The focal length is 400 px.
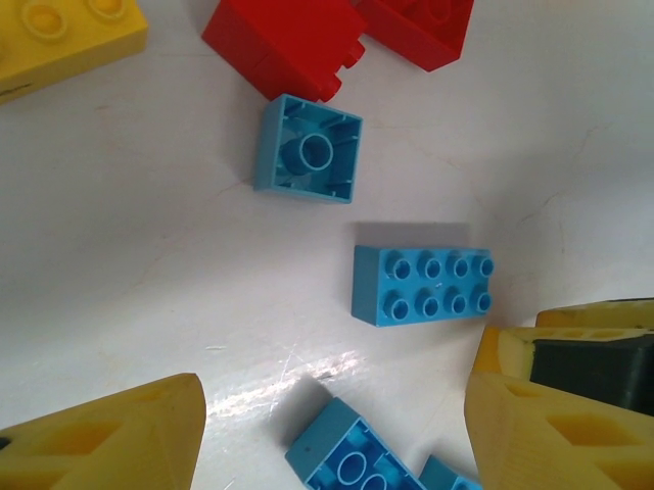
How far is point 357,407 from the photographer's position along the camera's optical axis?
0.181 metres

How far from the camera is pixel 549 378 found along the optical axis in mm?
155

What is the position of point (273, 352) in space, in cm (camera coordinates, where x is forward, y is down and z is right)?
(16.0, 4.3, -2.2)

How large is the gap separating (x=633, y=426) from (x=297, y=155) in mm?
111

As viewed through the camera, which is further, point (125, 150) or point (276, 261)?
point (276, 261)

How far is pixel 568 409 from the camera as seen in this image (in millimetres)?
71

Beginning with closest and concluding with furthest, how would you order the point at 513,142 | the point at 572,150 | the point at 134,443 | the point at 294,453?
1. the point at 134,443
2. the point at 294,453
3. the point at 513,142
4. the point at 572,150

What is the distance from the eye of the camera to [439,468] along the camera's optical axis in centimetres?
19.7

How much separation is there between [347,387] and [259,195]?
93mm

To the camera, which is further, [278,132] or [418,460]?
[418,460]

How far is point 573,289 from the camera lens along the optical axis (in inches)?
10.00

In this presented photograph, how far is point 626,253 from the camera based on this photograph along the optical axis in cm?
28.2

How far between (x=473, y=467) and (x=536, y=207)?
15.0cm

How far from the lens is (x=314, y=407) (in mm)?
170

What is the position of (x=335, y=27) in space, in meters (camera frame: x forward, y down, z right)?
(0.129, -0.070, 0.003)

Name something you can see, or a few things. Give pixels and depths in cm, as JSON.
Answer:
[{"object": "yellow lego", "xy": [66, 36], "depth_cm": 10.5}, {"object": "blue square lego", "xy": [309, 151], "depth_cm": 14.5}, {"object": "blue oblong lego", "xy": [421, 283], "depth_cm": 16.9}]

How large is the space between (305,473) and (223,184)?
0.110 meters

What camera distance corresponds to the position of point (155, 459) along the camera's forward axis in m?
0.071
